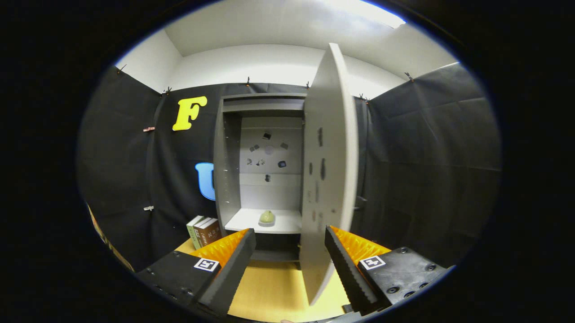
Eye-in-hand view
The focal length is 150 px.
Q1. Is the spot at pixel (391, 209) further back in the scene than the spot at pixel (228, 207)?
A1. yes

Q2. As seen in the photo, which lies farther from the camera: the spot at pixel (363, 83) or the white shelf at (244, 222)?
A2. the spot at pixel (363, 83)

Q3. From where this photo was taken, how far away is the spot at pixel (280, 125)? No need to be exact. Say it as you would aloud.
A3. eighty-three centimetres

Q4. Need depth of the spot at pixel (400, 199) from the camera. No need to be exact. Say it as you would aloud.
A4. seventy centimetres

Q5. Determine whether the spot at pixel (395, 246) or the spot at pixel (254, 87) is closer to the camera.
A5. the spot at pixel (395, 246)

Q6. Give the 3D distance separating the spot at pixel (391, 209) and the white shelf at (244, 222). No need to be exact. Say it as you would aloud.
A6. eighty-eight centimetres

